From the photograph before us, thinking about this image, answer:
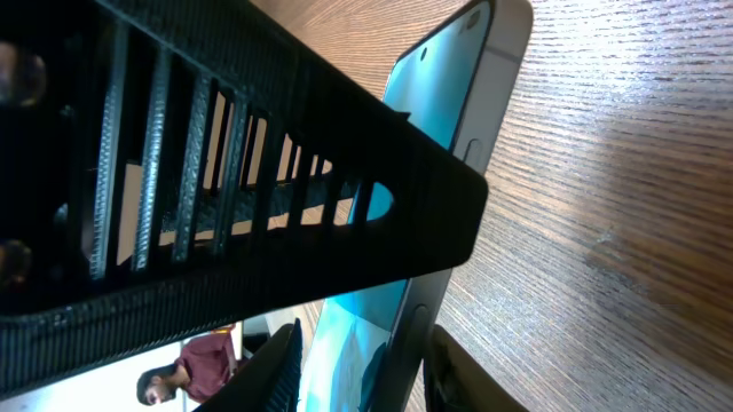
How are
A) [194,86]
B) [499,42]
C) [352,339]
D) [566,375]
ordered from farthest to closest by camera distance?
[566,375] > [352,339] > [499,42] > [194,86]

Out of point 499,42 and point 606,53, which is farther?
point 606,53

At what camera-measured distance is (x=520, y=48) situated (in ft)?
0.203

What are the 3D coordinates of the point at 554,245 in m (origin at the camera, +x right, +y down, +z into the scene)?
(0.073, 0.015, 0.140)

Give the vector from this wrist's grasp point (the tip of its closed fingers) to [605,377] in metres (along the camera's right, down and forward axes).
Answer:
(0.081, 0.023, 0.028)

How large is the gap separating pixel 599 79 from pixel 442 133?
8.9 cm

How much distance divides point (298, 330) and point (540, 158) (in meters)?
0.113

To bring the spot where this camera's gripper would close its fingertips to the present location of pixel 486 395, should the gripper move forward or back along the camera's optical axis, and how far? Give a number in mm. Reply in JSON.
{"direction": "back", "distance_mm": 35}

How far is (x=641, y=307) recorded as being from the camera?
4.42 inches

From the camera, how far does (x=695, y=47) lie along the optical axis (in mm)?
100

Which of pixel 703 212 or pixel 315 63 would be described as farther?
pixel 703 212

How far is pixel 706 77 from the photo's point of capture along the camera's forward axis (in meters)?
0.098

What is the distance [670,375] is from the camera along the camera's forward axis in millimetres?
106

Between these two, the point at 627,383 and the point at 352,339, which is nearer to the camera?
the point at 352,339

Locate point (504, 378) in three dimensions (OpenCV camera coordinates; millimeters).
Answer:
(63, 77, 163)

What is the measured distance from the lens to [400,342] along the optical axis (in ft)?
0.227

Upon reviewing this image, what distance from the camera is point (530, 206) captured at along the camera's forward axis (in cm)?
15.0

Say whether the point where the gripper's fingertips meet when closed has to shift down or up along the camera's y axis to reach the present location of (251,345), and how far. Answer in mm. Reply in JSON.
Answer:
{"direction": "down", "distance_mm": 877}

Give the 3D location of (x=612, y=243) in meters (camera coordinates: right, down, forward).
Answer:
(0.081, 0.012, 0.120)

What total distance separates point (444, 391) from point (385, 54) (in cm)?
23.6

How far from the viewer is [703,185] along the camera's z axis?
98mm

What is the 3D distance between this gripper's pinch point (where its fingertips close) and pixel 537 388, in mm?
96

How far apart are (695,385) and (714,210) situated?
0.048 meters

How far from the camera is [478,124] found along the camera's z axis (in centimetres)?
6.4

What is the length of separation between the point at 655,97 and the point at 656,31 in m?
0.019

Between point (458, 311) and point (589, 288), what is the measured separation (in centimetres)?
7.5

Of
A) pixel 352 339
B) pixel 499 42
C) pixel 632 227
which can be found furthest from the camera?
pixel 632 227
